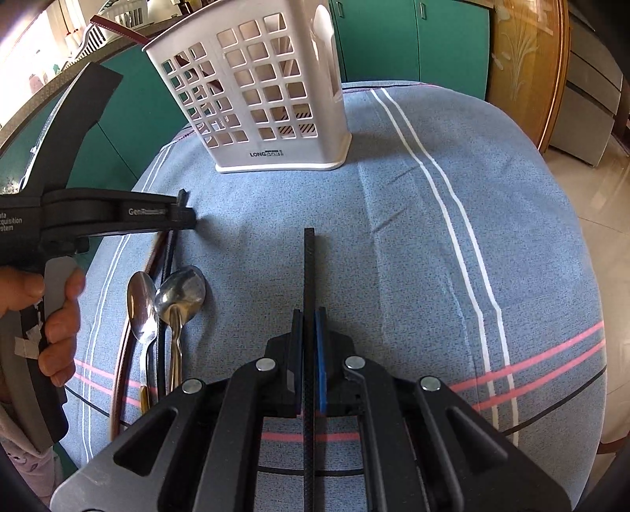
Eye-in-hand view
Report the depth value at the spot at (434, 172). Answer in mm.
168
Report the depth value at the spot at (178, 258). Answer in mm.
180
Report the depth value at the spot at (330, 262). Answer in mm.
150
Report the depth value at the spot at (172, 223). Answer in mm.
168
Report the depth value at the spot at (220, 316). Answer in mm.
144
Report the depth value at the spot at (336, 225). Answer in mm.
164
